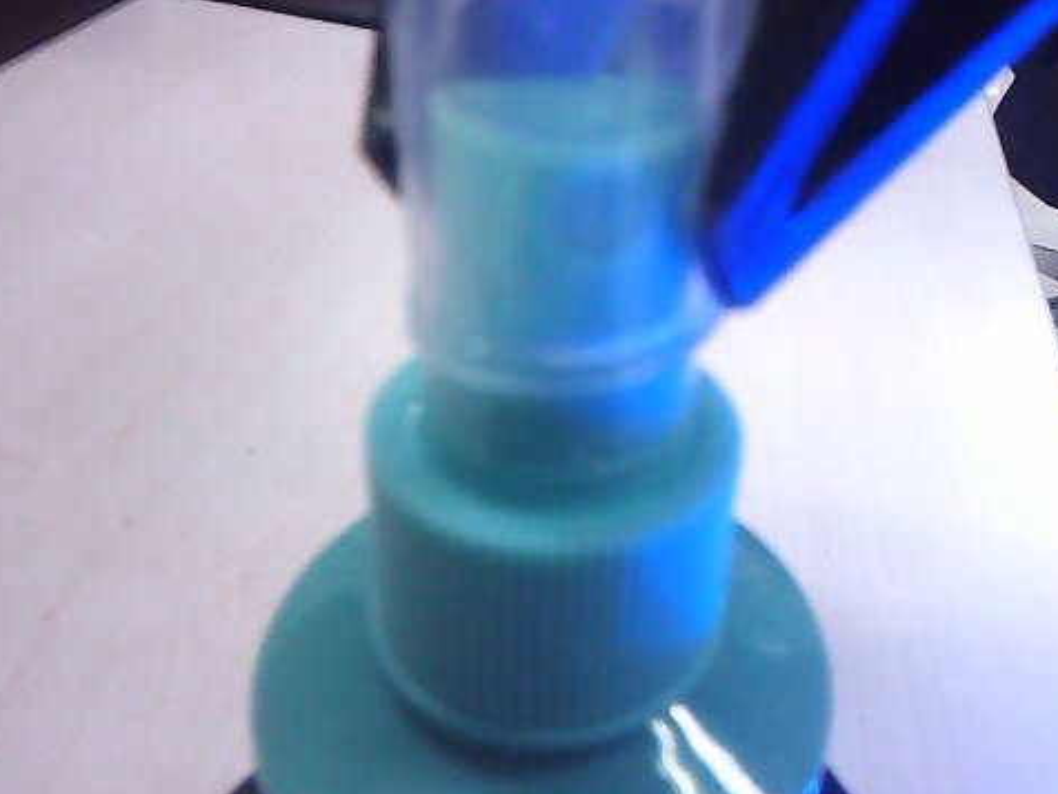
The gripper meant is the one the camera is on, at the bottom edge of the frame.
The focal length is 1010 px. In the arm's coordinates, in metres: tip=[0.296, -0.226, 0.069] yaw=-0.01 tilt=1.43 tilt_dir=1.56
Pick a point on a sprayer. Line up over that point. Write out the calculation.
Sprayer: at (545, 592)
Going straight down, the gripper lands at: (544, 778)
Gap right in the image ≈ 0.002 m
Gap up in the image ≈ -0.008 m (measured parallel to the ground, though from here the point appears above the landing spot)
Image right, in the arm's axes = (cos(yaw), sin(yaw)) = (cos(-0.01), sin(-0.01)) = (1.000, -0.010)
Image up, in the arm's axes = (-sin(yaw), cos(yaw)) = (0.010, 1.000)
Move = gap right × image right + gap up × image up = 0.002 × (1.000, -0.010) + (-0.008) × (0.010, 1.000) = (0.002, -0.008) m
Target = tip + move = (0.296, -0.226) + (0.002, -0.008) = (0.298, -0.234) m
Distance to move = √(0.002² + (-0.008)²) = 0.008 m
Lined up to begin with (within 0.02 m)? 0.008 < 0.02, so yes
